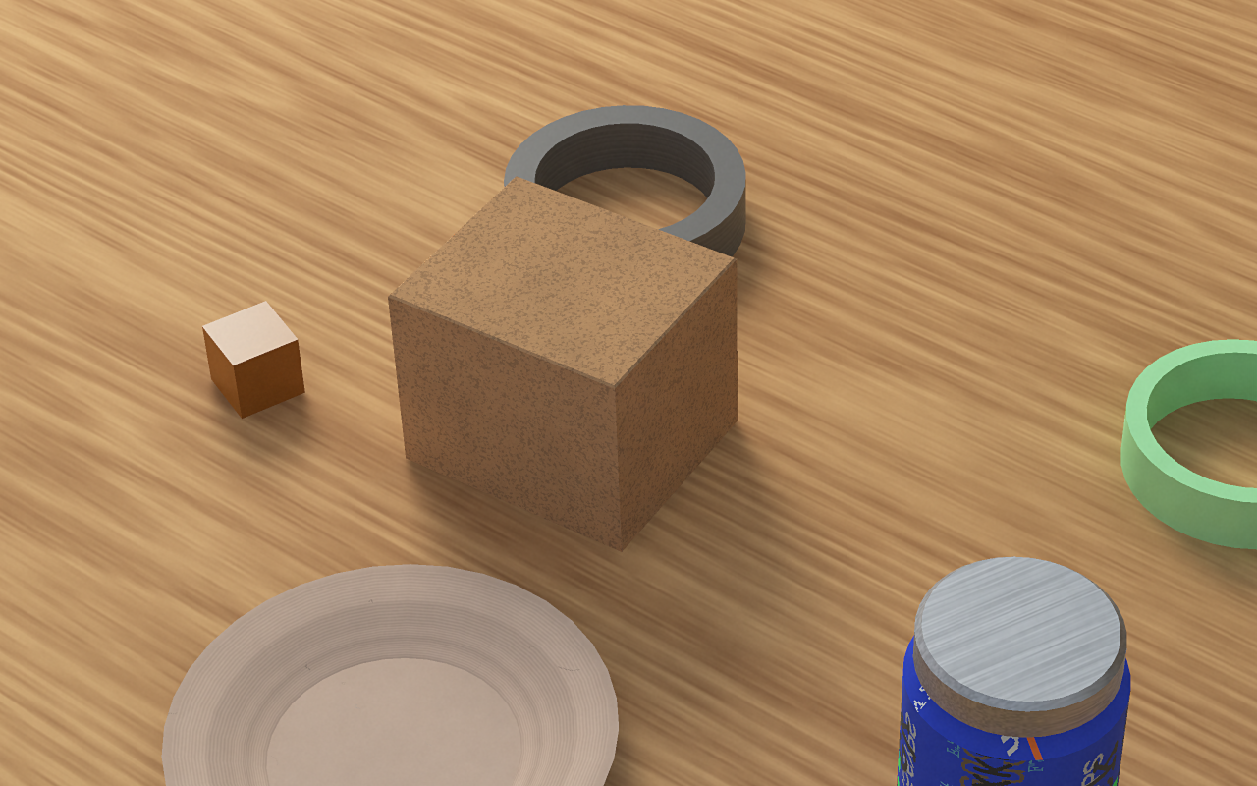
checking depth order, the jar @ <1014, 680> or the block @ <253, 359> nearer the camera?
jar
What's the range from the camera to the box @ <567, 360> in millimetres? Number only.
1014
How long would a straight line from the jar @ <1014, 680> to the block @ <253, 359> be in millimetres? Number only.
407
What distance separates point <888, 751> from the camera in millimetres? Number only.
984
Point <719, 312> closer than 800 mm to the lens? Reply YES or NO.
NO
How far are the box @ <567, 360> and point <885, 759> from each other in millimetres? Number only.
181
